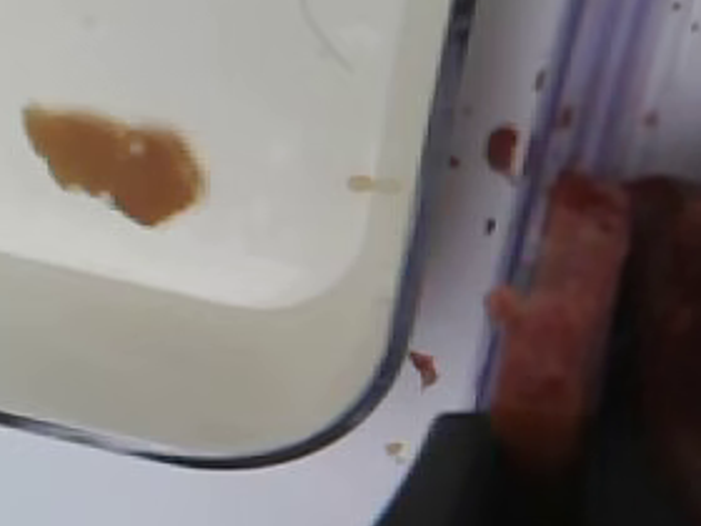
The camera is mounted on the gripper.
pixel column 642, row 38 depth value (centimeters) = 15.5
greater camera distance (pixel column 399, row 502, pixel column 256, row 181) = pixel column 256, row 181
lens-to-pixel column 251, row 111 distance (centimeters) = 17.2
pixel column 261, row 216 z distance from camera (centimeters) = 18.1
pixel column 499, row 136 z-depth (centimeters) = 16.8
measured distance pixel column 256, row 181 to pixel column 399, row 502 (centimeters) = 8.5
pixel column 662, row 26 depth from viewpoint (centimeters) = 15.4
